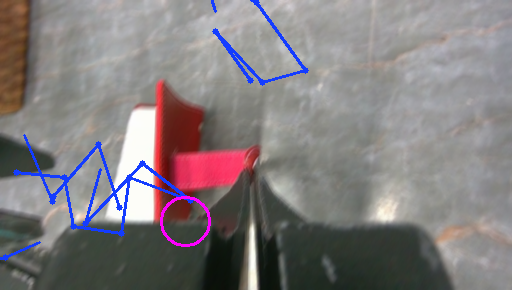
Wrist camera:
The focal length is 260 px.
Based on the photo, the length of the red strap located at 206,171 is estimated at 5.2 cm.
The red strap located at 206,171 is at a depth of 15.8 cm.
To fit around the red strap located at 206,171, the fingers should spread 2.1 cm.
